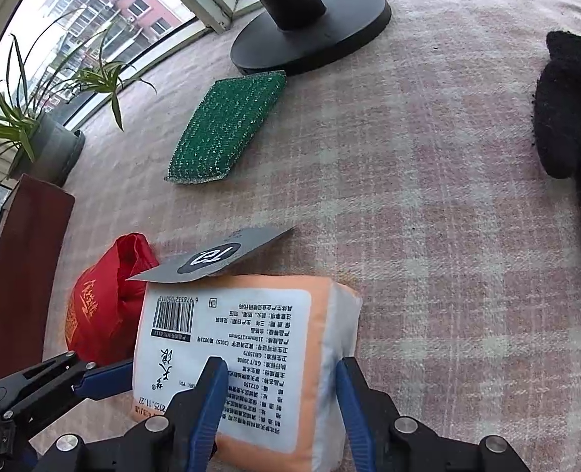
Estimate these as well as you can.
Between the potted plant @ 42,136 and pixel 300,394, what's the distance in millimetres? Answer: 601 mm
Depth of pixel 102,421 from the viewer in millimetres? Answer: 212 mm
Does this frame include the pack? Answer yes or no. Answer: Yes
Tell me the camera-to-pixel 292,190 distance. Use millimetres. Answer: 201 mm
